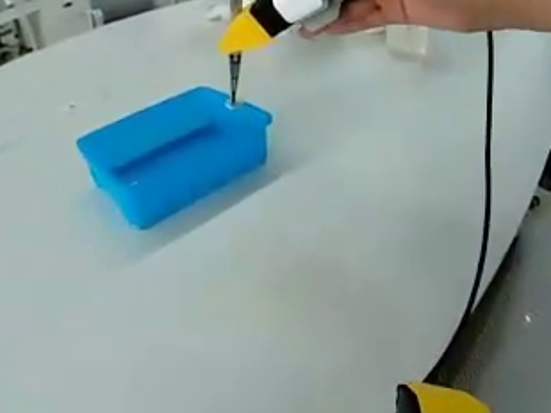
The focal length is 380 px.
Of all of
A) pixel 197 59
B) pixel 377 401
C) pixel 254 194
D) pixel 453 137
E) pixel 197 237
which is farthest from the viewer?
pixel 197 59

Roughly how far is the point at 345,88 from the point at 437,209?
0.871 feet

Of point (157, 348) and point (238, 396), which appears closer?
point (238, 396)

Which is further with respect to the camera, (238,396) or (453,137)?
(453,137)

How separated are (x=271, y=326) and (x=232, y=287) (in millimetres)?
45

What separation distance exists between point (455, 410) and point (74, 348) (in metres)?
0.247

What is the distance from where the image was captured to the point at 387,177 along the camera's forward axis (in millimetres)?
375

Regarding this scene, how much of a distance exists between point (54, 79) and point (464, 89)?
30.38 inches

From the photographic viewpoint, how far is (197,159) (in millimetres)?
322

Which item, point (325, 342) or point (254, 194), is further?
point (254, 194)

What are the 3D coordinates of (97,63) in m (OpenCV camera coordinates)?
(-0.361, -0.305, 0.682)

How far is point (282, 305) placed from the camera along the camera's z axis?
0.265 meters

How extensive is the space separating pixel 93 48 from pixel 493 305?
0.913 metres

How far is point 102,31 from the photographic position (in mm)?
897

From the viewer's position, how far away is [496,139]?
0.434m

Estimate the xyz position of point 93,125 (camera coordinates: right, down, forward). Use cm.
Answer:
(-25.1, -11.5, 47.4)

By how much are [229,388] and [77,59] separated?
79.4 centimetres

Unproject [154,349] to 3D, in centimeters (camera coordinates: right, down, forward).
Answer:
(-7.9, 9.9, 23.5)

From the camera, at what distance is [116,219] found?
33.1 centimetres

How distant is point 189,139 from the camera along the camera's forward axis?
1.401 ft

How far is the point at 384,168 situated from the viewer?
386 millimetres

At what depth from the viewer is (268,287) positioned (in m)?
0.277

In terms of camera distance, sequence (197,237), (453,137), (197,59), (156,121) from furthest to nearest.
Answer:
(197,59)
(453,137)
(156,121)
(197,237)
